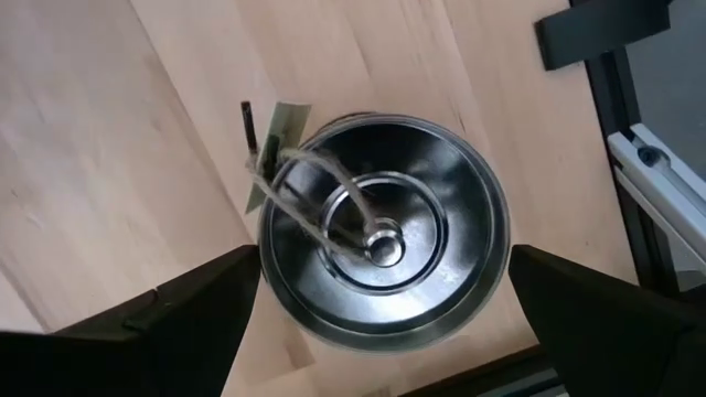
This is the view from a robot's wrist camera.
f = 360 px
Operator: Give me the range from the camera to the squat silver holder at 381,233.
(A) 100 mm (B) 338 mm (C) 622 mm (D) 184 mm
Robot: A
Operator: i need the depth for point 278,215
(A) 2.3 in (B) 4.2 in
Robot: B
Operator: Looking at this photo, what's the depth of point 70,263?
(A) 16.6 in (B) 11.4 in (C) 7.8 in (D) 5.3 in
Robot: C
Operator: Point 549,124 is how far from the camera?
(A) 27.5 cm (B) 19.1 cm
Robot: B
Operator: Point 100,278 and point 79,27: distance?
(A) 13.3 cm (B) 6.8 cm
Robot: A
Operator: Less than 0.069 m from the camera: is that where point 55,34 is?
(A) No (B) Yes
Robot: A
